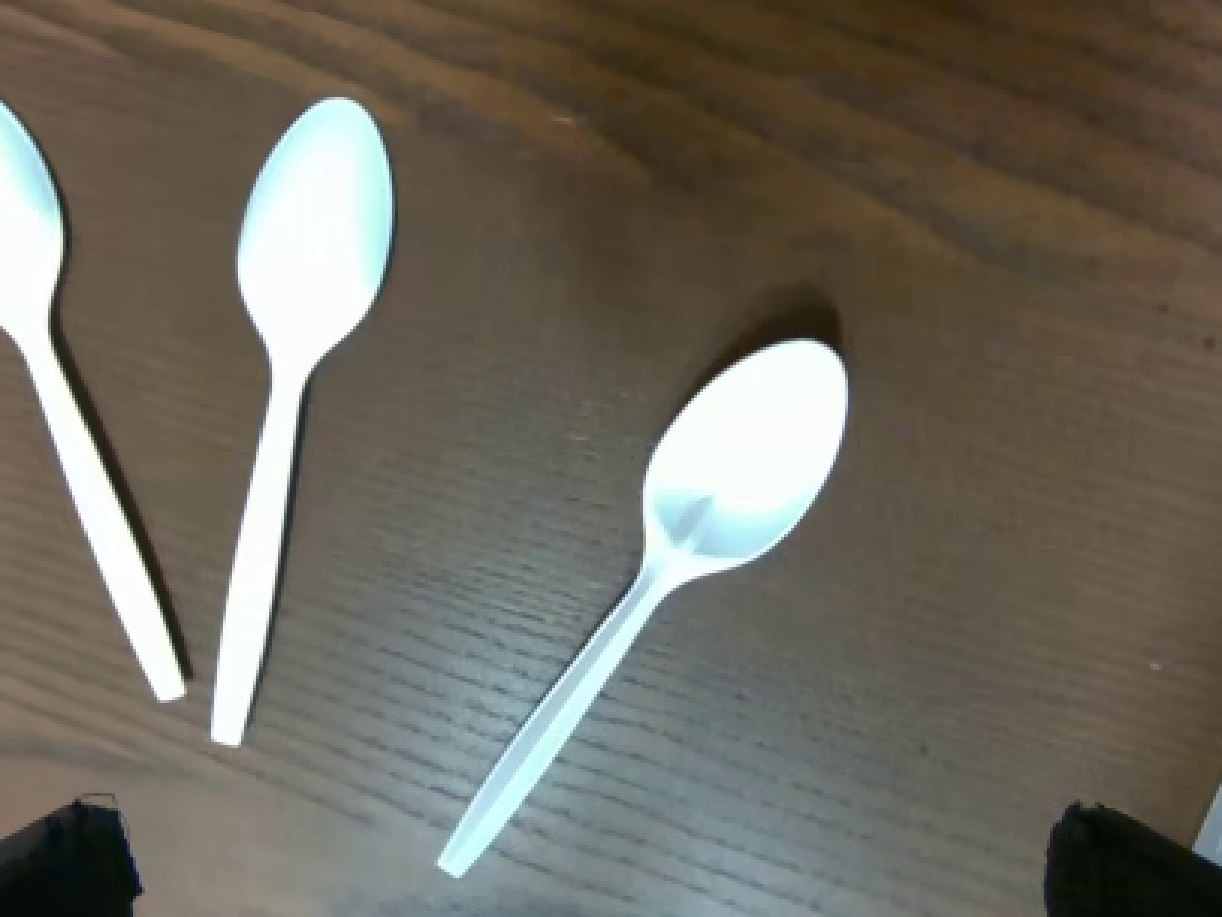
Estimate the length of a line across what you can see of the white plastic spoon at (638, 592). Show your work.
Real size ≈ 14.8 cm
Edges: (470, 802), (831, 352)
Size in pixels = √((831 − 470)² + (802 − 352)²) = 577 px
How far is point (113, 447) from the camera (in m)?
0.257
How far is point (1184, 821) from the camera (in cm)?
24.3
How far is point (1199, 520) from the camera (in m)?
0.231
